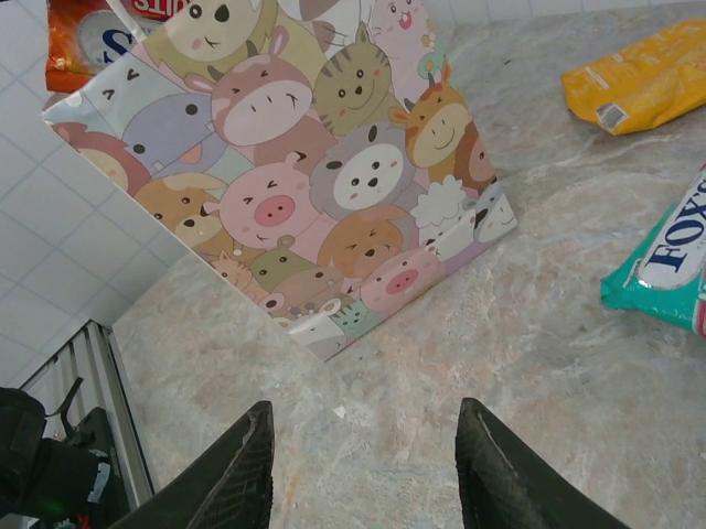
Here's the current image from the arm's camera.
**Question:** Looking at the front of a transparency of this image, is the red-orange packet near (89, 38) on the left or right of the teal packet near (660, 283)?
[A] right [B] left
**Answer:** [B]

**Question:** Would pulling the red-orange packet near (89, 38) to the right bring it closer to the centre of the photo?
[A] yes [B] no
**Answer:** [A]

**Question:** As a diptych made by cutting this image in two, which panel omits the teal packet near (660, 283), right or left?
[A] right [B] left
**Answer:** [B]

**Question:** Pulled directly away from the camera, would the red-orange packet near (89, 38) lead the way ahead of the orange-yellow packet near (633, 90)?
[A] yes [B] no
**Answer:** [B]

